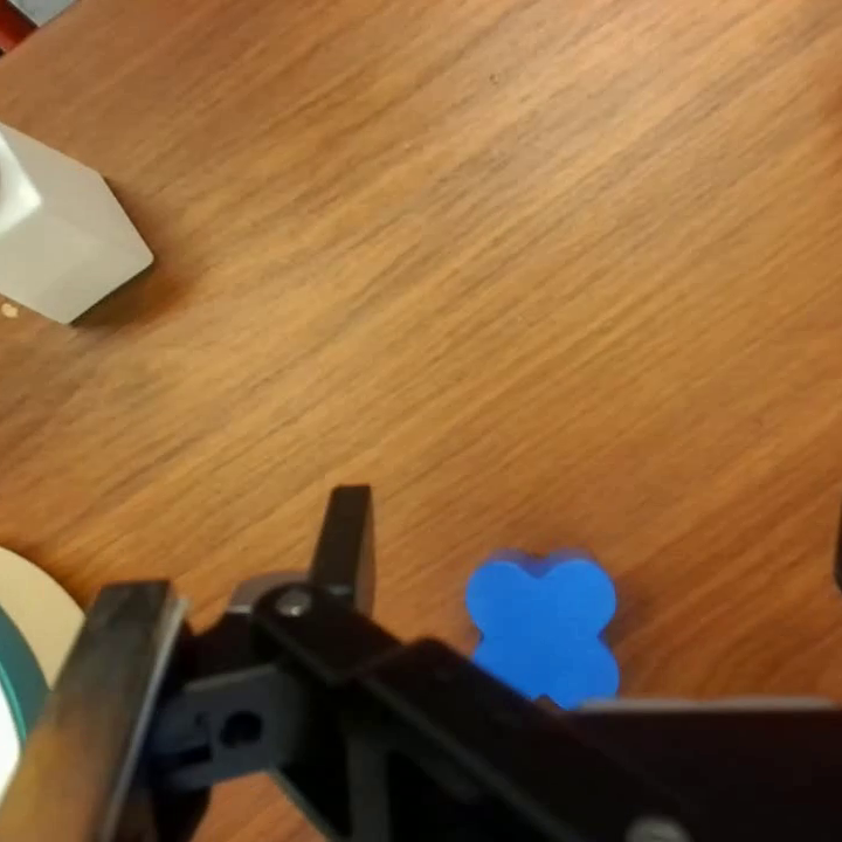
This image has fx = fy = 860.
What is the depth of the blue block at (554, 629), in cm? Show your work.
Real size: about 3.0 cm
Endpoints: (482, 632), (603, 628)
Apparent size = sqrt((603 - 482)^2 + (632 - 628)^2) = 121 px
Depth = focal length * real size / apparent size = 860 * 3.0 / 121 = 21.3 cm
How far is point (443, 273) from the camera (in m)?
0.251
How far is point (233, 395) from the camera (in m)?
0.257
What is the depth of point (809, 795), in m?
0.083
